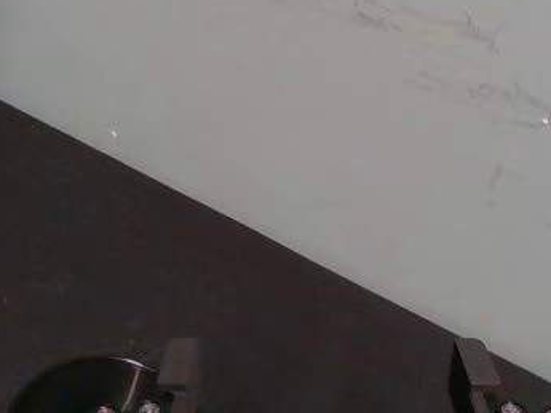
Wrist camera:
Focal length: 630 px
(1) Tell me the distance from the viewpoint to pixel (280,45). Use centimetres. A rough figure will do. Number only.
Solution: 41
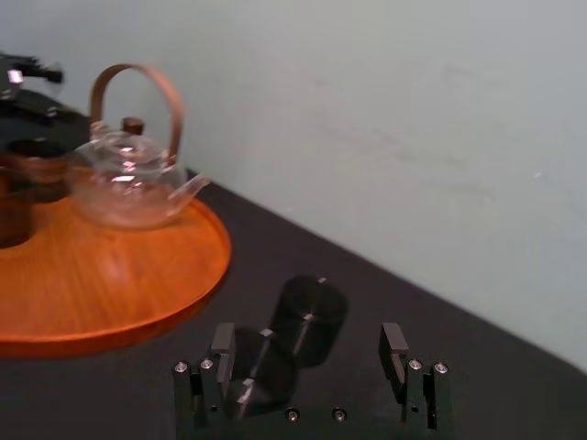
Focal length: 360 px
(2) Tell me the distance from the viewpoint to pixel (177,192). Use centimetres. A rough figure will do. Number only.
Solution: 45
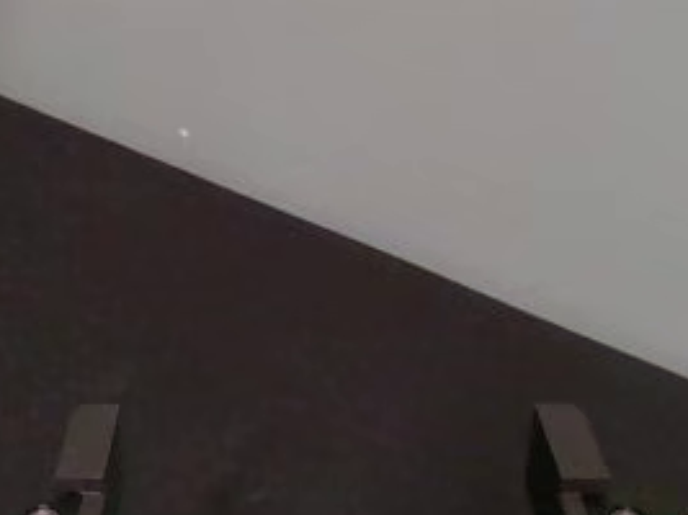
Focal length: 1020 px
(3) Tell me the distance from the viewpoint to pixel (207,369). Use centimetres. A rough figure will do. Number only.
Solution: 37
